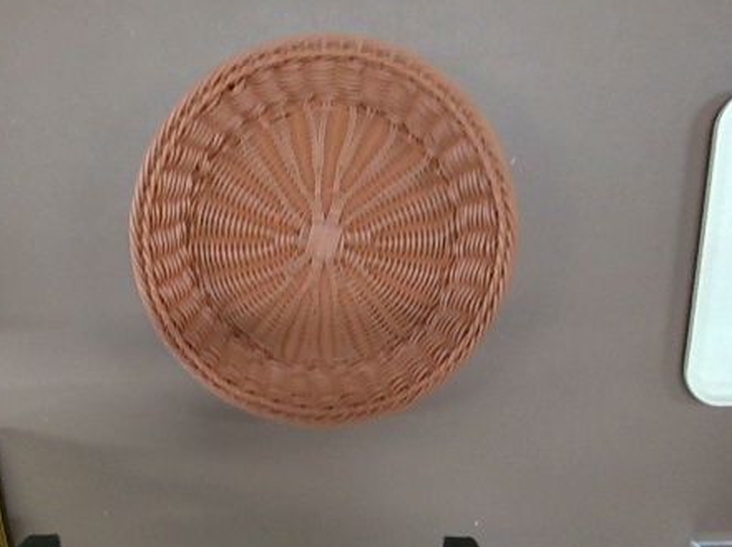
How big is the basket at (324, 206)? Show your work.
Physical size ≈ 29.0 cm
Edges: (323, 35), (323, 425)
Size in the image = 425 - 35 = 390 px
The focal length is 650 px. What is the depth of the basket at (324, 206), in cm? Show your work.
Depth = focal length * physical size / size in the image = 650 * 29.0 / 390 = 48.3 cm
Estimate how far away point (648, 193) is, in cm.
52.6
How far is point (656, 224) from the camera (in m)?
0.532
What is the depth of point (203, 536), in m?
0.609
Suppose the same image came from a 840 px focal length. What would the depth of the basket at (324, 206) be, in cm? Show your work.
Depth = focal length * physical size / size in the image = 840 * 29.0 / 390 = 62.5 cm
